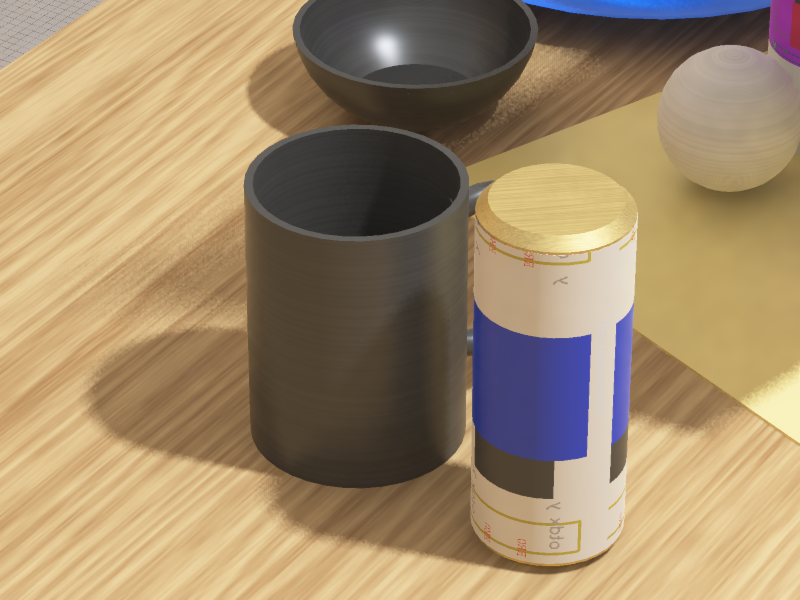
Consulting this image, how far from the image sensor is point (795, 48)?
4.576 feet

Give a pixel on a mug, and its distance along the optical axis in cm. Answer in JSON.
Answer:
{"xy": [358, 304], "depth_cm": 118.5}

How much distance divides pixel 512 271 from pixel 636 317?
0.201 m

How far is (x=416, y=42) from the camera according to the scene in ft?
4.849

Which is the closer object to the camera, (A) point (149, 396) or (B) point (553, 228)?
(B) point (553, 228)

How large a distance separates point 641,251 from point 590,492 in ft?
0.676

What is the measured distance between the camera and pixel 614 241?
1.120 metres

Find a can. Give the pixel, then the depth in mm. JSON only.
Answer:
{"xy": [551, 363], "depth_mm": 1137}

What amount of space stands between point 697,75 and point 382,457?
9.35 inches

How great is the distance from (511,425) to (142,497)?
14.6cm

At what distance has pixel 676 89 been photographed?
137.0 cm

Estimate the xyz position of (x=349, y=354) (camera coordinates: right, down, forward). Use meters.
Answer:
(-0.017, 0.019, 1.196)

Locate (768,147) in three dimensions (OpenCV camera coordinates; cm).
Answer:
(14.4, -6.0, 136.2)

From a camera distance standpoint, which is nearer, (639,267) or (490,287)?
(490,287)

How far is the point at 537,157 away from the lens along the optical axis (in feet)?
4.646

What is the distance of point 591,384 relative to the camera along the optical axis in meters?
1.145

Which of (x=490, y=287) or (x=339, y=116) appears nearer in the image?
(x=490, y=287)

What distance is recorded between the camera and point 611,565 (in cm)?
119.0

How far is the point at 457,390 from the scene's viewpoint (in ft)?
4.041
